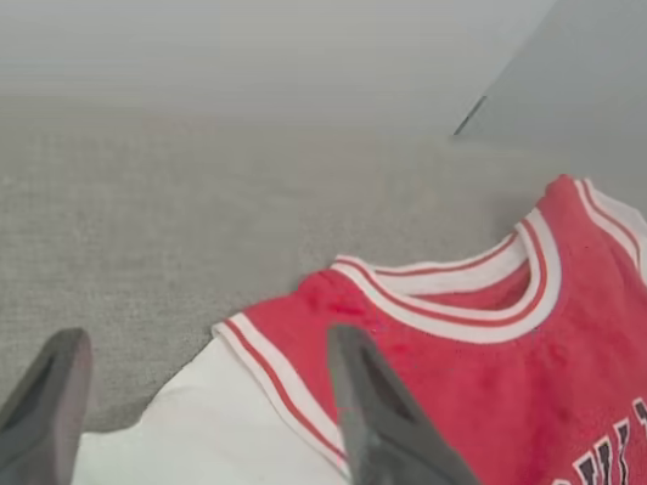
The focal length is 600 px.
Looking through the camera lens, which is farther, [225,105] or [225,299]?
[225,105]

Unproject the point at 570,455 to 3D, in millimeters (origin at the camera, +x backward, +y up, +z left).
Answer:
(-261, -90, -103)

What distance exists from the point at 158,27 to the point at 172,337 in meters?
0.389

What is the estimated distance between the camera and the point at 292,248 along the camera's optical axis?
1.017ft

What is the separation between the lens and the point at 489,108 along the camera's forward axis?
891mm

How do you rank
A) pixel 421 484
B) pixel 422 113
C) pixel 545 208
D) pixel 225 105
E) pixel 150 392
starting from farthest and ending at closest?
pixel 422 113, pixel 225 105, pixel 545 208, pixel 150 392, pixel 421 484

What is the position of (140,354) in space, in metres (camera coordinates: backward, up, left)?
(-0.229, -0.045, 0.073)

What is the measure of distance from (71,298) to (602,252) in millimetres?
295

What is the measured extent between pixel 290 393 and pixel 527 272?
0.589ft

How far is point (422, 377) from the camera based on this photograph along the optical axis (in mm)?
271

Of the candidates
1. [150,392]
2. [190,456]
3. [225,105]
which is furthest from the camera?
[225,105]

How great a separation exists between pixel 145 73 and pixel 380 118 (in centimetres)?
28.6

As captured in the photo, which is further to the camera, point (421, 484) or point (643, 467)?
point (643, 467)

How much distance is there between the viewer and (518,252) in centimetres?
37.6

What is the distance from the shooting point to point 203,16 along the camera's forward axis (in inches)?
21.49

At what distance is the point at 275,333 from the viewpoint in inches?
9.93

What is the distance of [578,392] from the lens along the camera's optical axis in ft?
0.942

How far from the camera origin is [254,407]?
22.6 centimetres

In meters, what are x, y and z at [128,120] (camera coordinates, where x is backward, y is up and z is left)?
(-0.341, 0.072, 0.114)

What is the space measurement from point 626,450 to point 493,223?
0.530 feet

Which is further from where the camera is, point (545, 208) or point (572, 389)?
point (545, 208)

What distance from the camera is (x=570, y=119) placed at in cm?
96.8

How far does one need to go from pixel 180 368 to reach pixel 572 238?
24.4 centimetres
